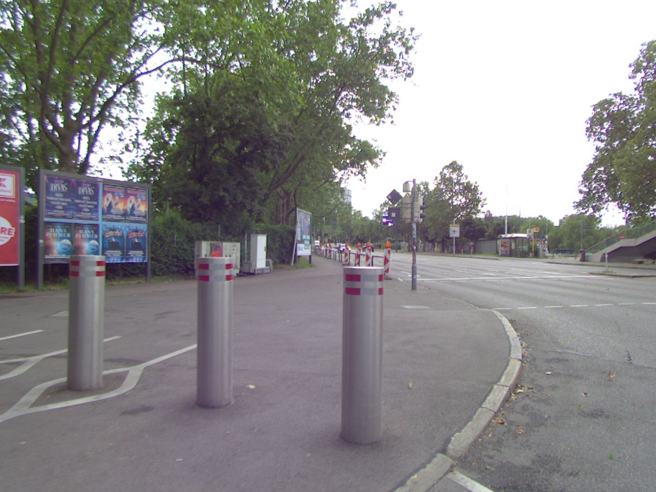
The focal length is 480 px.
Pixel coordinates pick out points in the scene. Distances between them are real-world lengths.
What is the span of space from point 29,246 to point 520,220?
5663 centimetres

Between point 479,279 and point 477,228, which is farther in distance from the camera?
point 477,228

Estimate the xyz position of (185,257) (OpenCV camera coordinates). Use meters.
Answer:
(-5.97, 0.45, 20.20)

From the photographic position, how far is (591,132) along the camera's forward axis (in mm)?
46029

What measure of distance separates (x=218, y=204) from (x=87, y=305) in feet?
42.0

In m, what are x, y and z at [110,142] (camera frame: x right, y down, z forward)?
(-15.00, -6.90, 33.43)

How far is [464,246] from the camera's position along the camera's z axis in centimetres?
7617

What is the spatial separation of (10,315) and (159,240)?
34.0 ft

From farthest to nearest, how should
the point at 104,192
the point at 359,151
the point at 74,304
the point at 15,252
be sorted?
the point at 359,151
the point at 104,192
the point at 15,252
the point at 74,304

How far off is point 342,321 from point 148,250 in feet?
37.4

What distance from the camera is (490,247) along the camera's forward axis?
72785 millimetres

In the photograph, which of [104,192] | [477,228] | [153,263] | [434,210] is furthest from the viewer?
[434,210]

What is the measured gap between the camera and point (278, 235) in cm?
2760

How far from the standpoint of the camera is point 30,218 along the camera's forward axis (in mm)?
15218

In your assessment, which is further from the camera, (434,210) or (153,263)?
(434,210)

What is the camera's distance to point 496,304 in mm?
11839

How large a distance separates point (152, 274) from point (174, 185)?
4613 mm

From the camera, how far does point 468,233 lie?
7011 cm

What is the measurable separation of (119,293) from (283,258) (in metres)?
15.5

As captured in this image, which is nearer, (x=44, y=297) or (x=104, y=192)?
(x=44, y=297)

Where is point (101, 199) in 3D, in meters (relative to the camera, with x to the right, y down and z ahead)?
(-7.51, -1.49, 16.06)

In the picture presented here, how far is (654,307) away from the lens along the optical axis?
421 inches

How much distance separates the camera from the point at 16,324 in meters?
8.33
